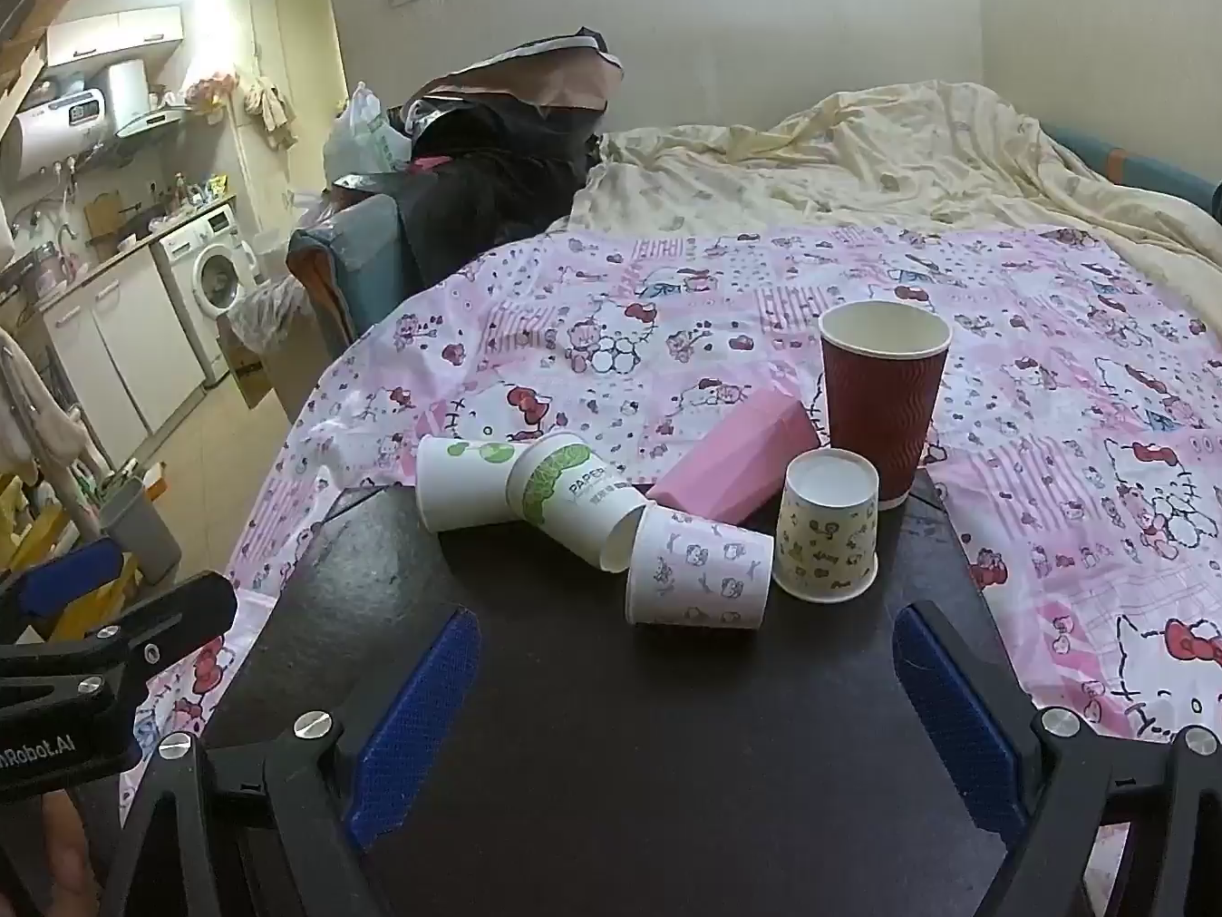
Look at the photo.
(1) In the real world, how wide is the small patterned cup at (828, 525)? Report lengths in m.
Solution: approx. 0.058 m
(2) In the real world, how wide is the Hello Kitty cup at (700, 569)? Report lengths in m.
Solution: approx. 0.072 m
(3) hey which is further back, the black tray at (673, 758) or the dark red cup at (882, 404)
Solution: the dark red cup
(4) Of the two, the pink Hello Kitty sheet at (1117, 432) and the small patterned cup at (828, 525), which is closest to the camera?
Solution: the small patterned cup
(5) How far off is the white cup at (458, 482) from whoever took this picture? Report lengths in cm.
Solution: approx. 35.0 cm
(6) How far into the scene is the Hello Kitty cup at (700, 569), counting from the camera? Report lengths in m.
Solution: approx. 0.279 m
